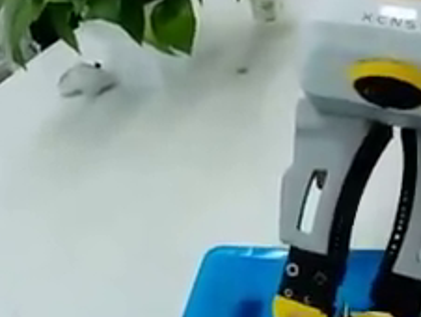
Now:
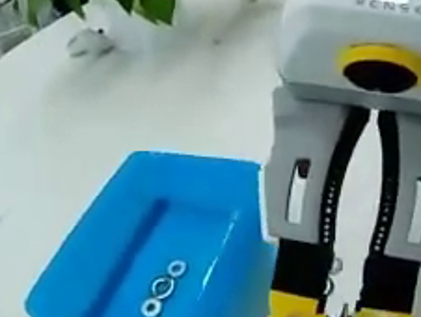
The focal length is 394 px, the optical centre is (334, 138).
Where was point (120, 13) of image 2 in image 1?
[124, 43]
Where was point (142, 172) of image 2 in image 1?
[225, 270]
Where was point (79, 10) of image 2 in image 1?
[71, 40]
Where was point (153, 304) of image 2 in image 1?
out of view
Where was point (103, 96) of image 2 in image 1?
[115, 146]
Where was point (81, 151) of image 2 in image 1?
[104, 227]
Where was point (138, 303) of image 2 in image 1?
out of view
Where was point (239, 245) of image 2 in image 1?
out of view
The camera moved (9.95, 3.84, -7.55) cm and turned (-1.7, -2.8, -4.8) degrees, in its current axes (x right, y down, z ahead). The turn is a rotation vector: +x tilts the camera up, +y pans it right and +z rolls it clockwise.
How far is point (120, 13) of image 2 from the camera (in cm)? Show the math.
Match in image 1: (124, 43)
Lens distortion: too large to triangulate
Depth by eye ≈ 58.3 cm
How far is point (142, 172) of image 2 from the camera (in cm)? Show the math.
Match in image 1: (225, 270)
Lens distortion: too large to triangulate
Depth by eye ≈ 29.9 cm
